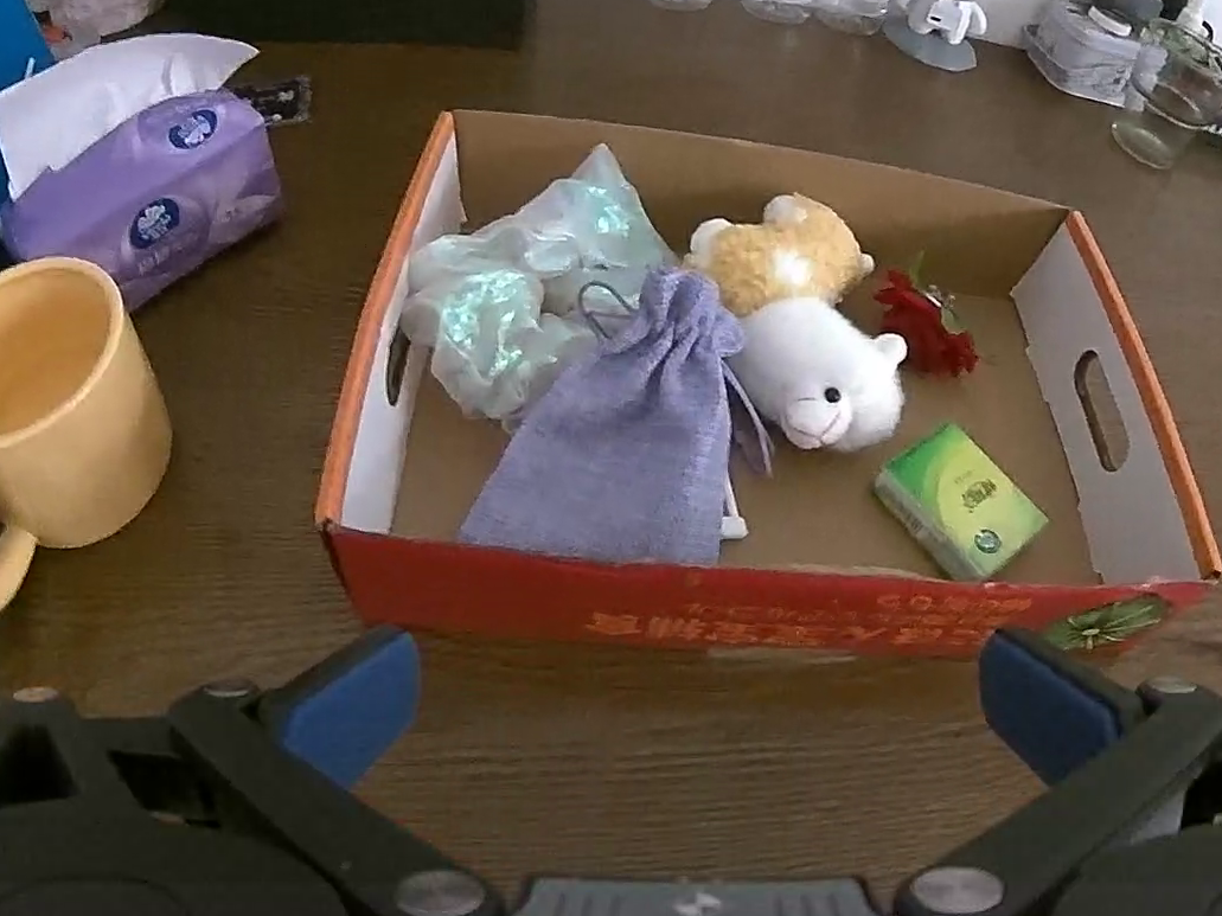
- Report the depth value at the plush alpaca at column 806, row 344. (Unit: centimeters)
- 36.9 centimeters.
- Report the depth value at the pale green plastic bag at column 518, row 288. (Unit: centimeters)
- 33.9 centimeters.
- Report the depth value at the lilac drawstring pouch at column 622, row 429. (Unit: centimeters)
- 33.7 centimeters.
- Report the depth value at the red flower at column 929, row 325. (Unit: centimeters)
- 40.8 centimeters.
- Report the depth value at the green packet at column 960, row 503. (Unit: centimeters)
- 36.9 centimeters.
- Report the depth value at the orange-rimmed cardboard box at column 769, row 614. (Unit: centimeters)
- 30.0 centimeters.
